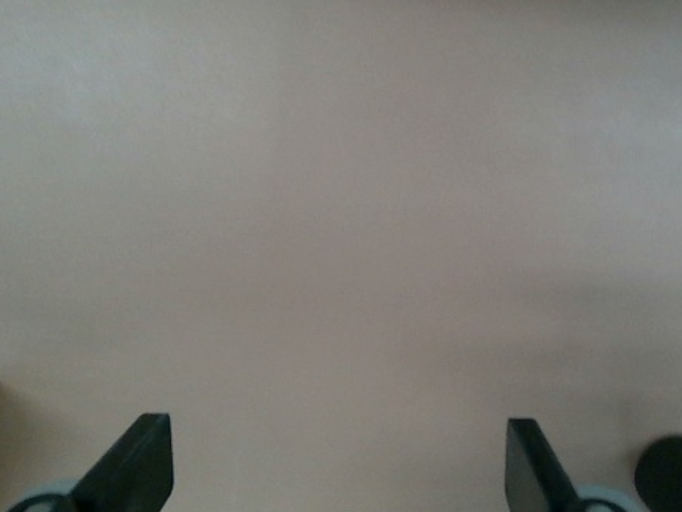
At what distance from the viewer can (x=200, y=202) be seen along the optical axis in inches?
23.01

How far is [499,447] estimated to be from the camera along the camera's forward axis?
2.048 ft

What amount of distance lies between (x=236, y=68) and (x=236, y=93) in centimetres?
2.4

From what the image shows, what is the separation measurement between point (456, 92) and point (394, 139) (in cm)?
7.8

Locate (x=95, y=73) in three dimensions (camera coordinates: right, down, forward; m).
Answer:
(-0.240, -0.180, 0.564)

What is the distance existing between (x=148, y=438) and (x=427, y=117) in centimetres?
47.7

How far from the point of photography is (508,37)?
54.5 centimetres

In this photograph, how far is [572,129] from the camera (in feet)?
1.84

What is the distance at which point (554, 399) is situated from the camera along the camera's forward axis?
61.2 cm

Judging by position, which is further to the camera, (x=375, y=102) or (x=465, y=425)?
(x=465, y=425)

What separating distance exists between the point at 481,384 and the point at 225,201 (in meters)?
0.33

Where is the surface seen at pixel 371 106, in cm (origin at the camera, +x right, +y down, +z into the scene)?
(3.1, -14.9, 56.2)

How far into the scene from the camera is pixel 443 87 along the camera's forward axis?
21.90 inches

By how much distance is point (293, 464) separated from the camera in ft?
2.08

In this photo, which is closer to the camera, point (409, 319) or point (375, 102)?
point (375, 102)

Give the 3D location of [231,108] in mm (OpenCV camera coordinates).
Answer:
(-108, -147, 566)

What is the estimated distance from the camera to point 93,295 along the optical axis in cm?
60.5

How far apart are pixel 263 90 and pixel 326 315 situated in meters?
0.24

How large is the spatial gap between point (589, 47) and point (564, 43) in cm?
2.6

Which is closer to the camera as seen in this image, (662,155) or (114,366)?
(662,155)

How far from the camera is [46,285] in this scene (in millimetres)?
605
